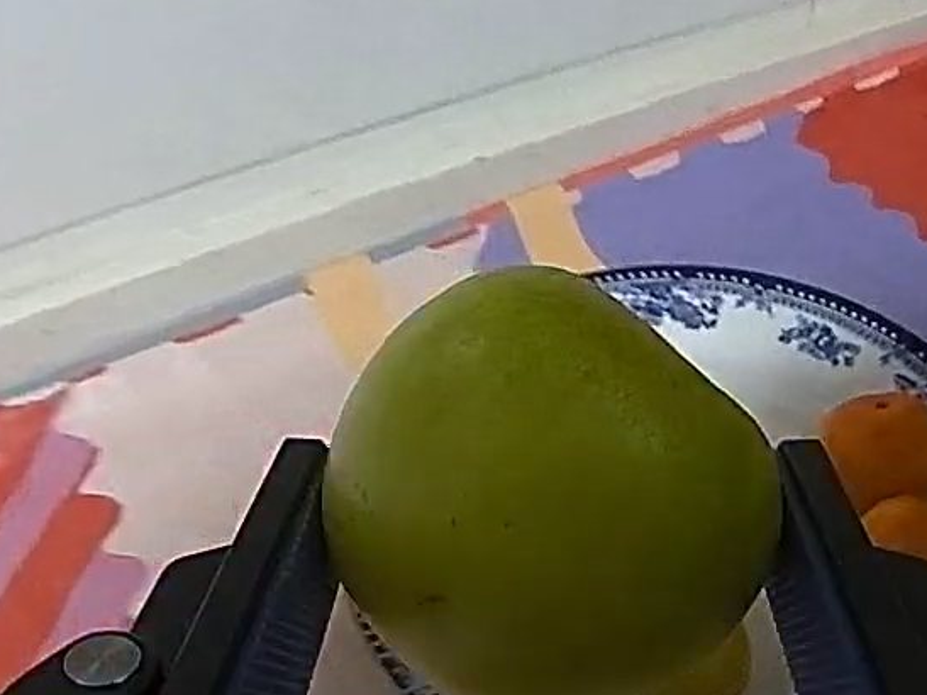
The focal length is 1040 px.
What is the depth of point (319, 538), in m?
0.10
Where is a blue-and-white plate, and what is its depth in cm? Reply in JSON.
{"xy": [792, 350], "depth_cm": 36.0}
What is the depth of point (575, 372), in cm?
9.4
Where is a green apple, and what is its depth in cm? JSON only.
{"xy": [546, 502], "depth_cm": 8.8}
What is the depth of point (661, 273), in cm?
38.6
